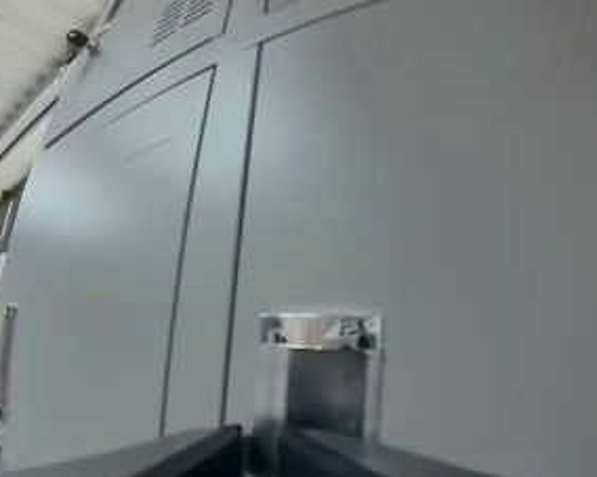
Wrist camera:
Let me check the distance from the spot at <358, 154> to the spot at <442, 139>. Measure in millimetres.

29 millimeters.

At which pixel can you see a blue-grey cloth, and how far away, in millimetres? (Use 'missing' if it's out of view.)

missing

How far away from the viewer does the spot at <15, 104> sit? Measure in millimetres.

1913 millimeters.

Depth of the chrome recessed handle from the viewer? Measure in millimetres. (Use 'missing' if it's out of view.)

105 millimeters.

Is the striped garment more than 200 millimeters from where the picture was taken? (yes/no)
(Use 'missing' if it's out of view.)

missing

